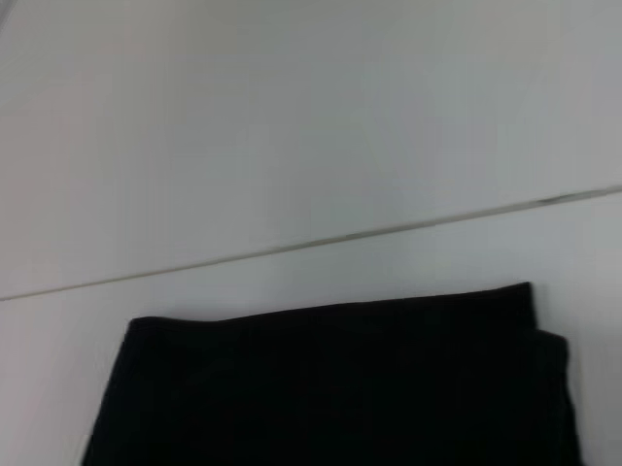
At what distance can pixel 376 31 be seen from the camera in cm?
42.5

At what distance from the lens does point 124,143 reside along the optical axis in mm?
516

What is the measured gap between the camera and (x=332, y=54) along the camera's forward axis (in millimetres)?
437

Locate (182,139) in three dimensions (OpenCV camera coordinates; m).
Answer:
(-0.109, -0.077, 0.476)

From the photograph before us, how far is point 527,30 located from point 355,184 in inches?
5.44

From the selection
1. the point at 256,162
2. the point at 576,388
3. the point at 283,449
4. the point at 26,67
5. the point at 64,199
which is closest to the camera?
the point at 576,388

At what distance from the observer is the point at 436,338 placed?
0.283 meters

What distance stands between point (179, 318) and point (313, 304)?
3.67 inches

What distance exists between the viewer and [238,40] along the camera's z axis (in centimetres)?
50.8

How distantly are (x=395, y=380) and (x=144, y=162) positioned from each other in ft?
0.992

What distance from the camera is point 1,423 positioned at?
1.342 ft

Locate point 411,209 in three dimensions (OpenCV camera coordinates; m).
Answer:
(0.053, -0.014, 0.333)

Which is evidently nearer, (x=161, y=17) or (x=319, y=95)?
(x=319, y=95)

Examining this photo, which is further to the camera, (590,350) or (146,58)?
(146,58)

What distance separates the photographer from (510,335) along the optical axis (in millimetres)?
266

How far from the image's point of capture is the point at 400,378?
0.279 meters

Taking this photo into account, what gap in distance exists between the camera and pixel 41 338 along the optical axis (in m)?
0.436

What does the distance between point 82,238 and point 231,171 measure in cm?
14.3

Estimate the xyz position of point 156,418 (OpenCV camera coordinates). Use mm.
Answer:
(-89, 102, 328)

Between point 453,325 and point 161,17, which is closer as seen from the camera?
point 453,325

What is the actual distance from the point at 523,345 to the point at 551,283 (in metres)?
0.034

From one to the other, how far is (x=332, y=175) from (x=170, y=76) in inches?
9.32

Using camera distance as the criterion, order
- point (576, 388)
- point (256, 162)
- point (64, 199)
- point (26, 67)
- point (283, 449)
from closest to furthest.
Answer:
point (576, 388)
point (283, 449)
point (256, 162)
point (64, 199)
point (26, 67)
